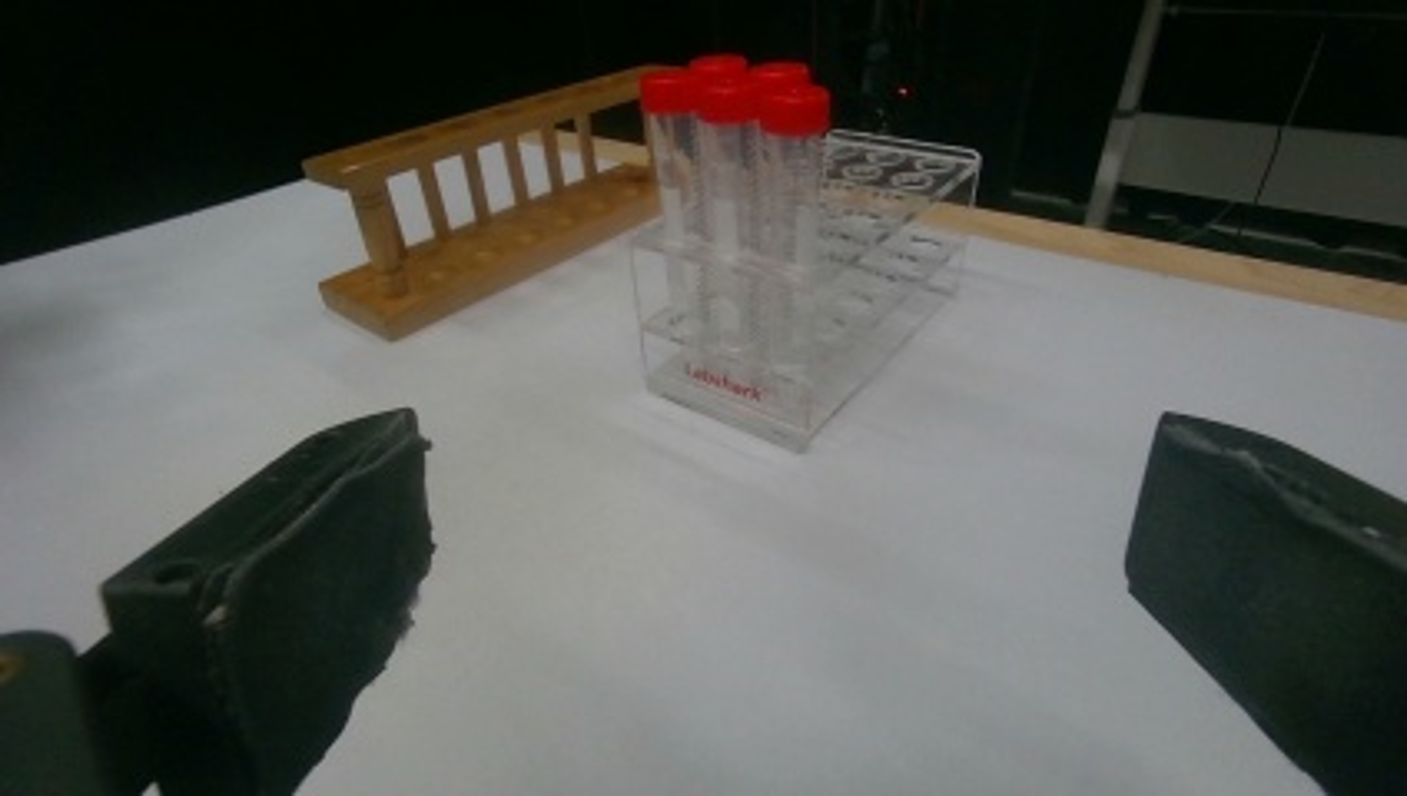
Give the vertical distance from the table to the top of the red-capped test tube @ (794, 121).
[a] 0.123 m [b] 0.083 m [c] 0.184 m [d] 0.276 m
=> [a]
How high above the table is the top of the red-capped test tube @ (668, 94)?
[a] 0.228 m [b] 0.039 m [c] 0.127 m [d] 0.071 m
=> [c]
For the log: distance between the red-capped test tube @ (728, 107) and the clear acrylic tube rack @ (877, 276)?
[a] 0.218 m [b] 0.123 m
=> [b]
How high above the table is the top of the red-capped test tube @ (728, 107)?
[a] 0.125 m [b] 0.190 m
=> [a]
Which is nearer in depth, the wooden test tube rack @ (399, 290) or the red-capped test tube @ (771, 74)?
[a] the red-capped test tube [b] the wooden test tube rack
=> [a]
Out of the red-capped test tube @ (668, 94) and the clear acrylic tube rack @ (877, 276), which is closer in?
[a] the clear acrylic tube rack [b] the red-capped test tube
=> [b]
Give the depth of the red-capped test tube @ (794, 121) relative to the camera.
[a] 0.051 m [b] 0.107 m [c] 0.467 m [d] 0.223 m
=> [d]
